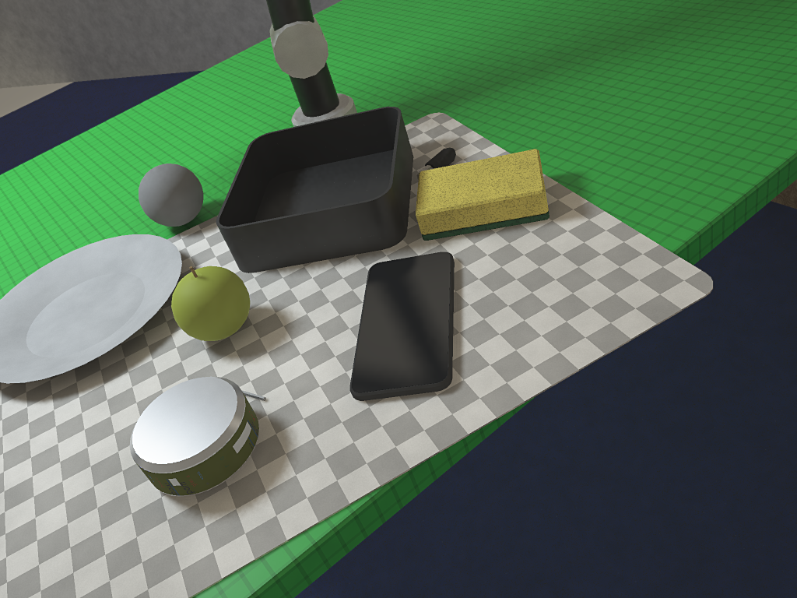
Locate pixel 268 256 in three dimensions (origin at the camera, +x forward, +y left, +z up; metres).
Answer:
(0.676, 0.120, 0.039)

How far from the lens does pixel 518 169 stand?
0.649 m

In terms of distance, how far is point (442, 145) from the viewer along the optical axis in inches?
30.76

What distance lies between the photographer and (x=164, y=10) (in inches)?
156.04

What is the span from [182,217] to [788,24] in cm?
68.0

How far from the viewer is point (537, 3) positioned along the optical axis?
3.356ft

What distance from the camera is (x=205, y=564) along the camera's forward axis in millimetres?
455

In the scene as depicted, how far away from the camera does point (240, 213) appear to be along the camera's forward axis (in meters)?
0.728

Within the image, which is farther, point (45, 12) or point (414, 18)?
point (45, 12)

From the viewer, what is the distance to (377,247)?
0.662 metres

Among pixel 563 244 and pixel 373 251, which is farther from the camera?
pixel 373 251

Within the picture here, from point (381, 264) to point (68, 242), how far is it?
422mm

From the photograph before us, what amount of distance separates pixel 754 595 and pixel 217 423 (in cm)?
114.5

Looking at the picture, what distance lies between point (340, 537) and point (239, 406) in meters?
0.115

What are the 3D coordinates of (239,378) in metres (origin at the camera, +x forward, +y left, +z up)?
(0.581, 0.126, -0.063)

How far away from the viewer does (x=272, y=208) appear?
768 mm

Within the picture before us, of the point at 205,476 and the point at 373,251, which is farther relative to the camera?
the point at 373,251
